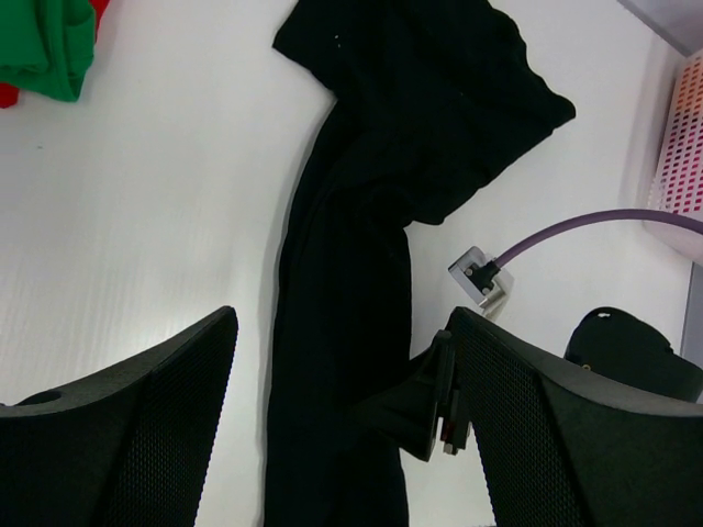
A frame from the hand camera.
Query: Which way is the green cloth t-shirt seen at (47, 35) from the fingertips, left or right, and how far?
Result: It comes to 18 cm to the left.
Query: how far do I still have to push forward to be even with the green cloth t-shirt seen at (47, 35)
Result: Roughly 19 cm.
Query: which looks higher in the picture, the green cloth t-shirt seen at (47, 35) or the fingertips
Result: In the picture, the green cloth t-shirt seen at (47, 35) appears higher than the fingertips.
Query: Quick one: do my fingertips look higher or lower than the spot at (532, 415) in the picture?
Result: The fingertips are higher in the picture.
